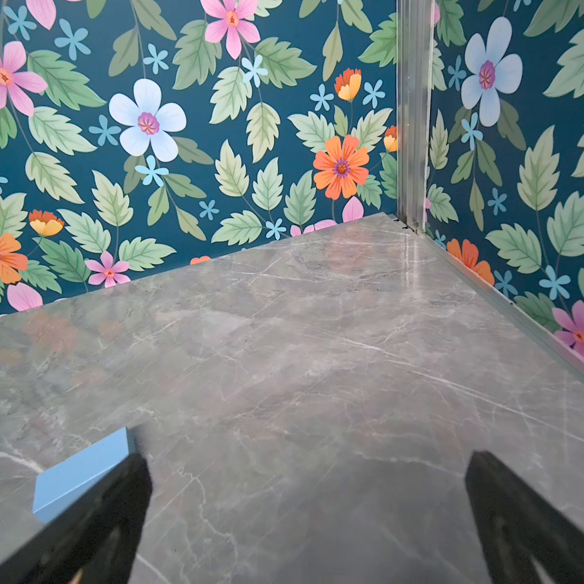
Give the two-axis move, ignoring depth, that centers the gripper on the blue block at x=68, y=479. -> Left 159 millimetres / down 123 millimetres.
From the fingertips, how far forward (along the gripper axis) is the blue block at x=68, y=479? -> 83 millimetres.
